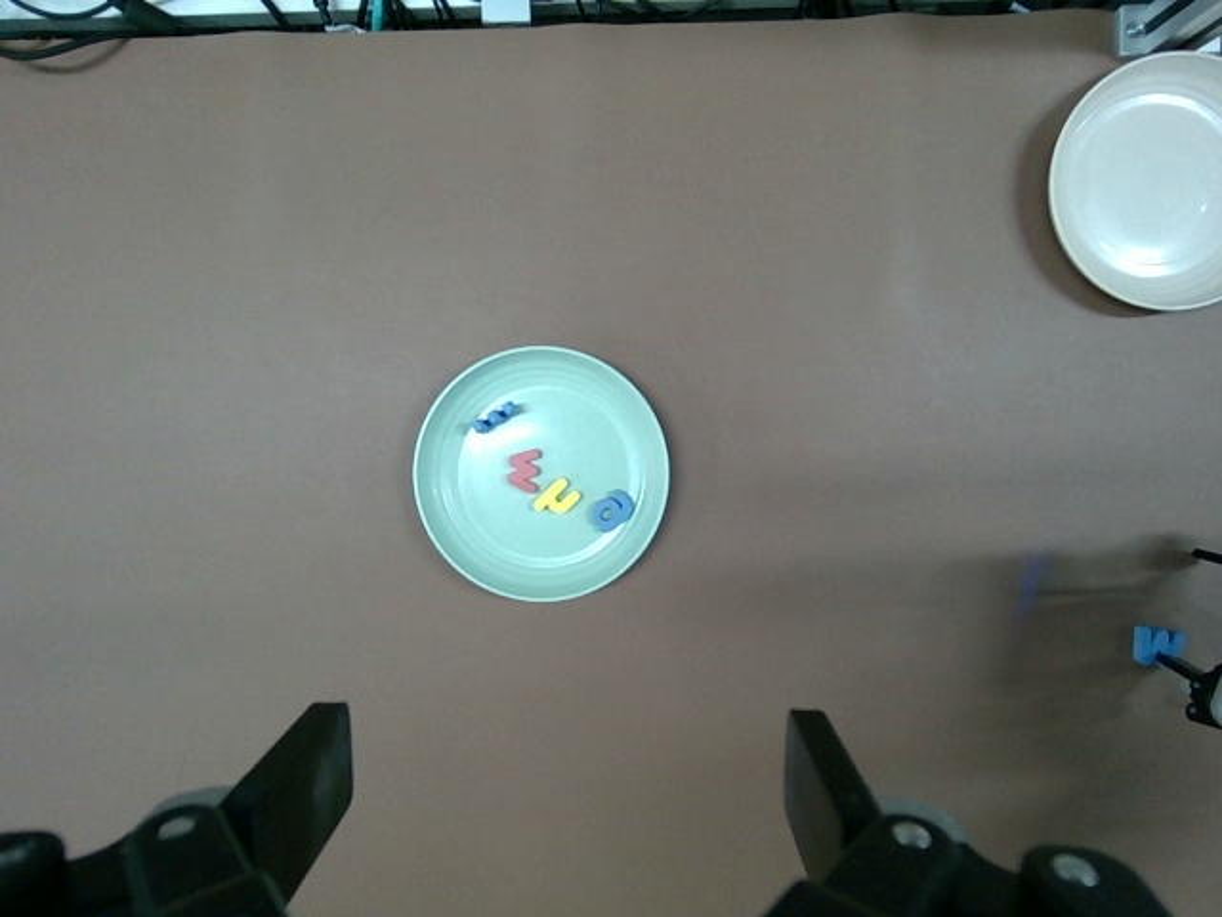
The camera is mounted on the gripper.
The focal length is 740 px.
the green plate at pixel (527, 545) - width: 199 millimeters
